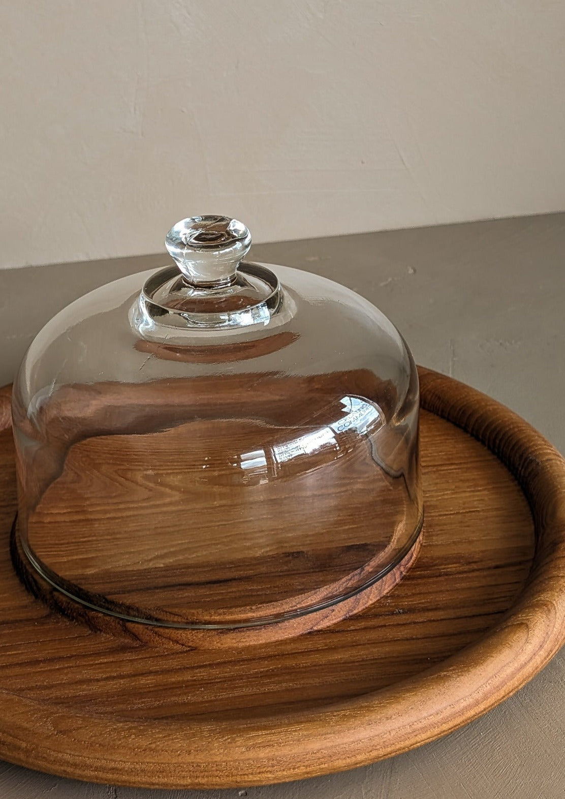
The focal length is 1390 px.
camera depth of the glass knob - 627mm.
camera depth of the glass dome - 633mm.
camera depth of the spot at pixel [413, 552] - 649mm.
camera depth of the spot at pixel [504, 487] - 694mm.
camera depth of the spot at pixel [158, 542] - 637mm.
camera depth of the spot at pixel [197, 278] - 638mm.
